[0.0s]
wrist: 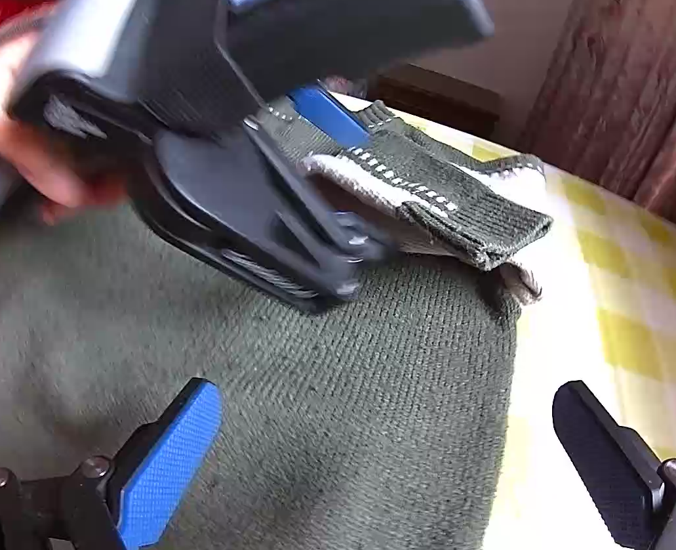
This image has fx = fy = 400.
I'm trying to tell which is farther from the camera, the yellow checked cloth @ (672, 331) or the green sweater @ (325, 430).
the yellow checked cloth
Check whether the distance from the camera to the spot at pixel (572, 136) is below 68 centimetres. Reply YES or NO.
NO
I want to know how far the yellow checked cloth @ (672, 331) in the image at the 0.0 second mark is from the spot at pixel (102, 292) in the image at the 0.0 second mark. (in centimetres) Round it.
44 centimetres
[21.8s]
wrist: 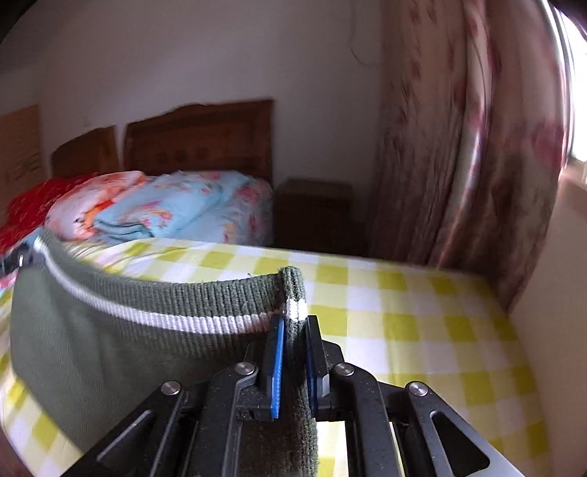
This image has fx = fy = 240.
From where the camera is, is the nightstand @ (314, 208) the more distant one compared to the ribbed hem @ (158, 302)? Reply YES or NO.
YES
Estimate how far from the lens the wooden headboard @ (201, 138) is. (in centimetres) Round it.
167 centimetres
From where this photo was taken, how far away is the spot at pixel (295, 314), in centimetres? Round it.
11 centimetres
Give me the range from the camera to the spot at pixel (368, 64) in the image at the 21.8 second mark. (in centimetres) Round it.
129 centimetres
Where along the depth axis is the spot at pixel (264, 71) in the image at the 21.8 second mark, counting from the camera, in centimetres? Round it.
145 centimetres
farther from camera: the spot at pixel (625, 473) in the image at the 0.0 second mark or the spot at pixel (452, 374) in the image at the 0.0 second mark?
the spot at pixel (452, 374) in the image at the 0.0 second mark
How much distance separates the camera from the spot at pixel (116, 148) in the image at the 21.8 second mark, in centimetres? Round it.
191 centimetres
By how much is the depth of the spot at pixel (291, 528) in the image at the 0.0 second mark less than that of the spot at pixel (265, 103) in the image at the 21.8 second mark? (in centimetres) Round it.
137 centimetres
